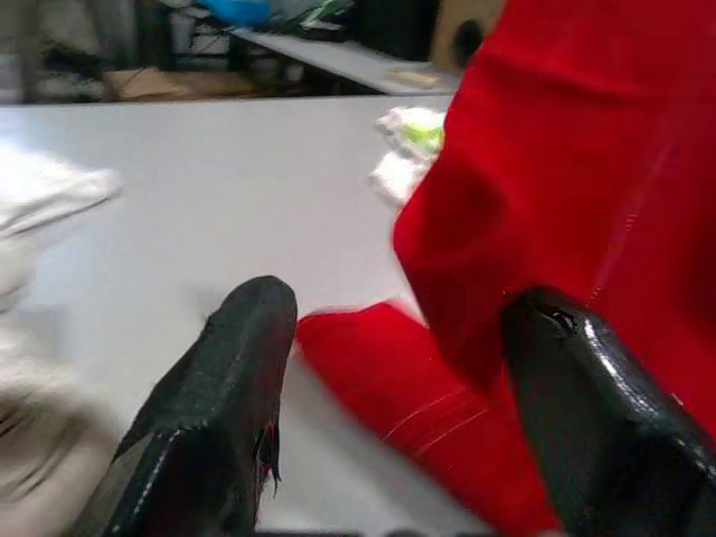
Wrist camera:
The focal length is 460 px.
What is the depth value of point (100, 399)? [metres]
~0.216m

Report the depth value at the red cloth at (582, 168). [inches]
~4.1in

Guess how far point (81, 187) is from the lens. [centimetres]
~38.8cm

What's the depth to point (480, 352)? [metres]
~0.096m

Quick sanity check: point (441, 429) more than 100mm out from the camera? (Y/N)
Y

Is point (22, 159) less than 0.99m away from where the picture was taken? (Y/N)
Y

